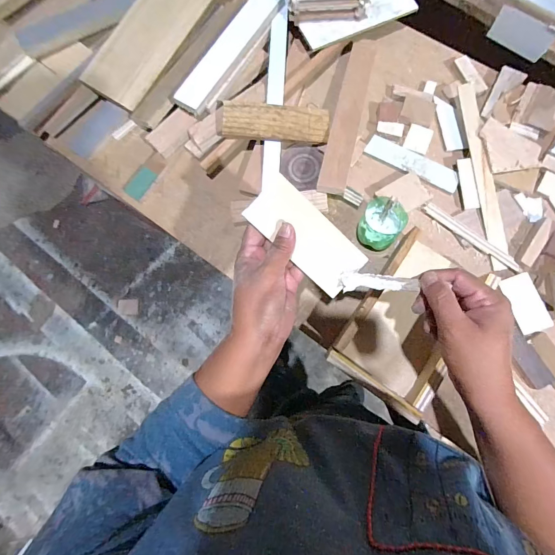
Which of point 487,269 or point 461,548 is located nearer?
point 461,548

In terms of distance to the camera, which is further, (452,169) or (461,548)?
(452,169)

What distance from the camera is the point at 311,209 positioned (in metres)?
0.332

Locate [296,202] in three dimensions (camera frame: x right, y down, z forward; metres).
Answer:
(0.021, -0.078, 0.330)

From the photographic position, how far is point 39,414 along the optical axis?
1.213 metres

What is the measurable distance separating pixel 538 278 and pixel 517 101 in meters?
0.284

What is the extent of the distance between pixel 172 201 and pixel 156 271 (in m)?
0.810

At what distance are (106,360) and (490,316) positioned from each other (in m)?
1.271

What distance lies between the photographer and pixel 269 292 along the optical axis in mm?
296

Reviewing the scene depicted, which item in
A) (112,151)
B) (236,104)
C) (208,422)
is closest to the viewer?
(208,422)

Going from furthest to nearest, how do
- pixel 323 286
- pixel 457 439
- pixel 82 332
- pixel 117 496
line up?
pixel 82 332 → pixel 457 439 → pixel 323 286 → pixel 117 496

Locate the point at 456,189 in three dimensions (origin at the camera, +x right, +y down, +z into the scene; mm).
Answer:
(269, -132, 469)

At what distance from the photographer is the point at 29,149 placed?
1284mm

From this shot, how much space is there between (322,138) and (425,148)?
0.533 ft

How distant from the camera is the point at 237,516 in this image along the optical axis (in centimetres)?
23.1

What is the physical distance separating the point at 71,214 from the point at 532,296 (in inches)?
57.65

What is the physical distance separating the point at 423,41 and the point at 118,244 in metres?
1.180

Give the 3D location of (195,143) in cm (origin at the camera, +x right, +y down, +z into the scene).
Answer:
(-12.2, -20.3, 49.0)

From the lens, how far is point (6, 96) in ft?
1.709

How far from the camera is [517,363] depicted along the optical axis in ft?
1.364

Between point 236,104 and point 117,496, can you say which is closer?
point 117,496

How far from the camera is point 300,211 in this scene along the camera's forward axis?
330mm

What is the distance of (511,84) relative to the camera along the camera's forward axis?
1.584 feet
